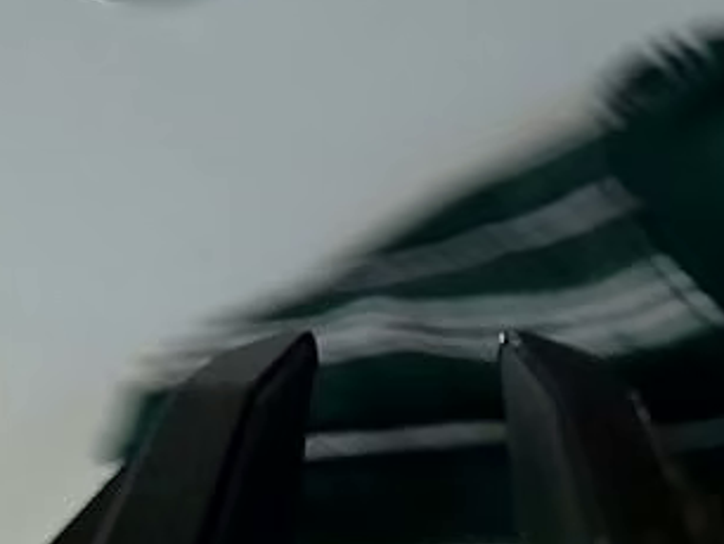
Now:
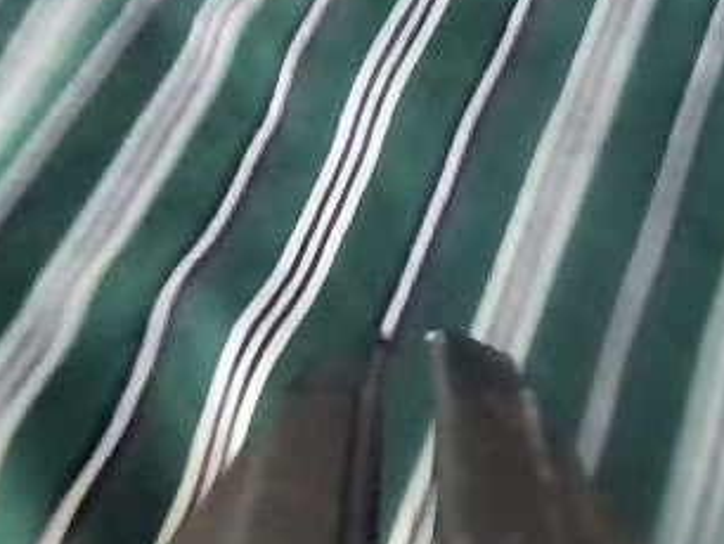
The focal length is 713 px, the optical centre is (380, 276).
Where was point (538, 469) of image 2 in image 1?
on the gripper
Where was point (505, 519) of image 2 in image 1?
on the gripper
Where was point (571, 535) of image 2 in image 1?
on the gripper
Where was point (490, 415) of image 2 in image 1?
on the gripper
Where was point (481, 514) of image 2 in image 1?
on the gripper
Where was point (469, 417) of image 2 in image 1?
on the gripper
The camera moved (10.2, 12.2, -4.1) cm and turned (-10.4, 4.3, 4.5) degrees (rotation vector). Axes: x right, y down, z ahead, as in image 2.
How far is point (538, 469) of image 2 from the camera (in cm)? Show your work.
Same point in image 1: it moves with the camera, so can't triangulate
Depth by eye ≈ 6.1 cm
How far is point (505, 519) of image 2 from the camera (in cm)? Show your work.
Same point in image 1: it moves with the camera, so can't triangulate
Depth by eye ≈ 5.8 cm
